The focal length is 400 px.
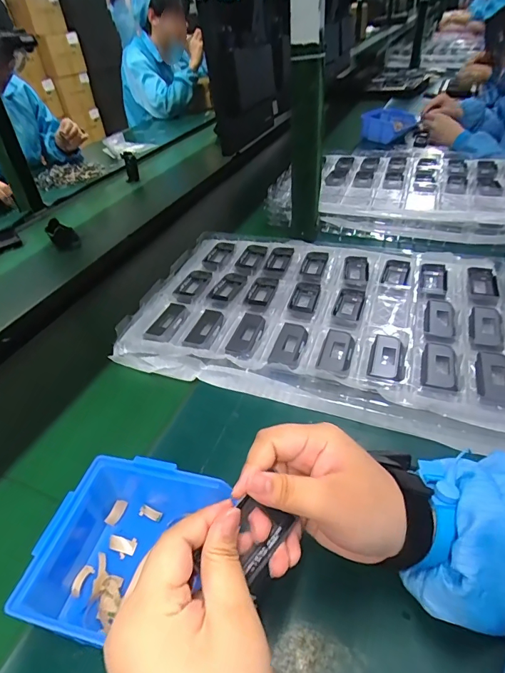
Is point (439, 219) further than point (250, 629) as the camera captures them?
Yes

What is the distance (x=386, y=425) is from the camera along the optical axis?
1.414 ft

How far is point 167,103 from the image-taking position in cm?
178.2

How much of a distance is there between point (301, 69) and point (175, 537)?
0.64 meters

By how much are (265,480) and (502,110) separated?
1.19m

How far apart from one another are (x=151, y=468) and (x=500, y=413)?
34.3cm

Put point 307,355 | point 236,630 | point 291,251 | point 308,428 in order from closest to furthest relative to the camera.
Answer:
1. point 236,630
2. point 308,428
3. point 307,355
4. point 291,251

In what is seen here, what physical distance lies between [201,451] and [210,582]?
8.64 inches

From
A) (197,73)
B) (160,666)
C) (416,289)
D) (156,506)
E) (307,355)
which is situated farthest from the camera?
(197,73)

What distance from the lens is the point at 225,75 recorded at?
0.99 m

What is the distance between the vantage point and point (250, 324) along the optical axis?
533mm

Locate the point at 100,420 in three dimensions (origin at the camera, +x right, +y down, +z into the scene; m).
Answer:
(-0.184, 0.102, 0.484)

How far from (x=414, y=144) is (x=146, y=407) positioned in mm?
1095

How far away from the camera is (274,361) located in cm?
47.3

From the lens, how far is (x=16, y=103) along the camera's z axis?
1264mm

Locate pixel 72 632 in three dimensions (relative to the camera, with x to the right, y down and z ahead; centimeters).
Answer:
(-11.3, 18.6, 25.0)

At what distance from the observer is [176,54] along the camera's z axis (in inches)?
76.91

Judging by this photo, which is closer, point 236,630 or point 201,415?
point 236,630

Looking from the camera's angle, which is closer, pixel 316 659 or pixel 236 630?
pixel 236 630

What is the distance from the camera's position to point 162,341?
519 mm

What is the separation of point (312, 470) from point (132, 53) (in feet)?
7.02

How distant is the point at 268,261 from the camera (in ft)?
2.12

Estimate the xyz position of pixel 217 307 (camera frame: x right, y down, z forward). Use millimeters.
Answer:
(-51, -42, 577)
